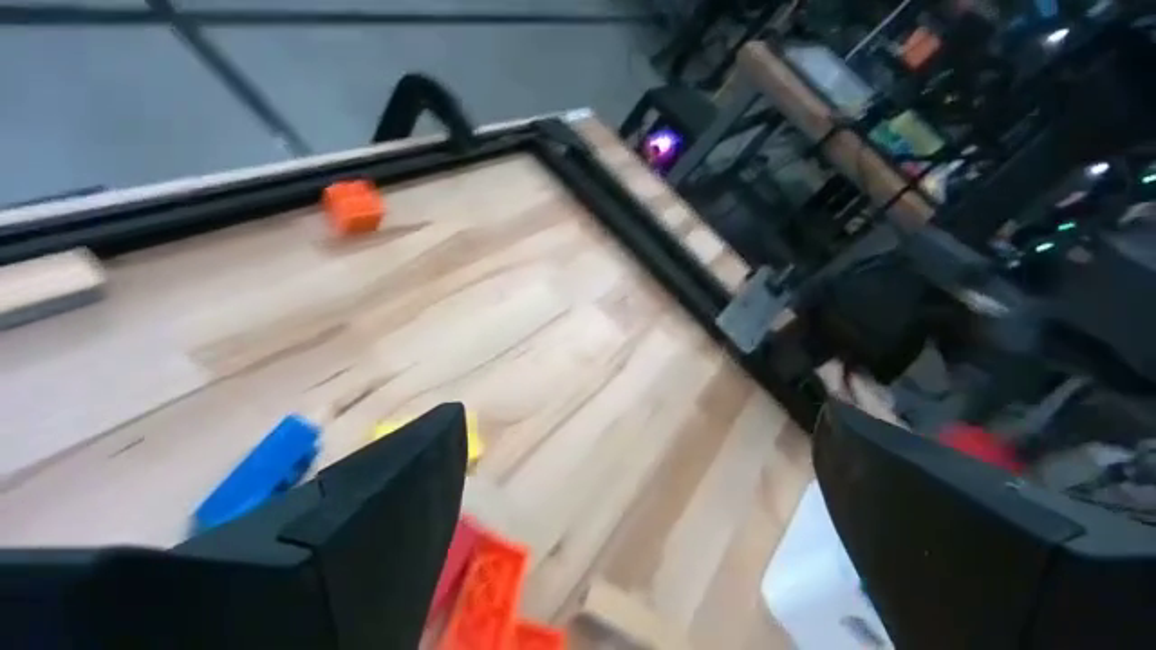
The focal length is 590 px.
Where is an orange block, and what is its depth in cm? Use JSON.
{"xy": [354, 206], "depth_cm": 43.1}
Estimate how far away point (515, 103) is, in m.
2.667
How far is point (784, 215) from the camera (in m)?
2.983
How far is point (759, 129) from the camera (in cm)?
290.9
